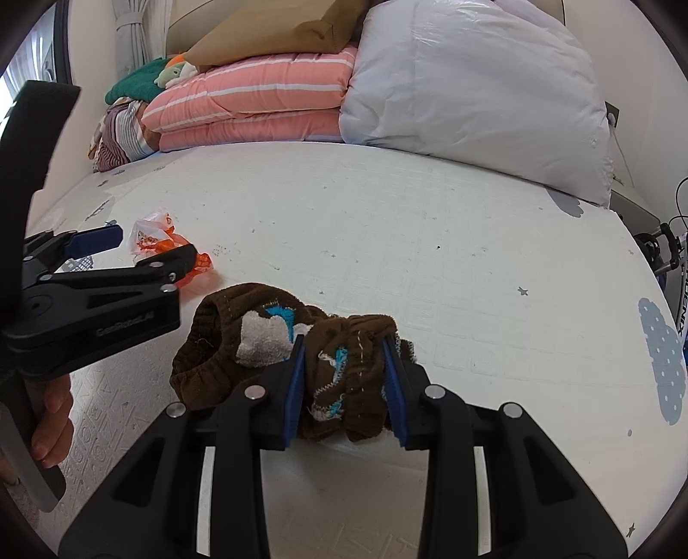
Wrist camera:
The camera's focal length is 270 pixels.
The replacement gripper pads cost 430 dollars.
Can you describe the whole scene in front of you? I'm looking across a broad white padded surface with small stars and grey cloud shapes on it, where a brown cloth item sits between my jaws. Another black gripper, with a hand near it, is on the left, close to a crumpled orange and clear plastic bag. At the back are folded coral striped bedding, a brown item on top of it and a big white bag, with a curtain at the upper left.
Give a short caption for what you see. Two grippers handling brown fabric on a white mat
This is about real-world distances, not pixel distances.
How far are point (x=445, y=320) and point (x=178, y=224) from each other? 30.2 cm.
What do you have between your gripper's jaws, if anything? A bunched brown cloth item
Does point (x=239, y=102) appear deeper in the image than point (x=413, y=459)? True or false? True.
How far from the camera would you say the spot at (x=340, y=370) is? 10.3 cm.
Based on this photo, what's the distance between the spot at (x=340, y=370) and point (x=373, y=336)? 2.1 cm.
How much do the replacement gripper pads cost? 430 dollars
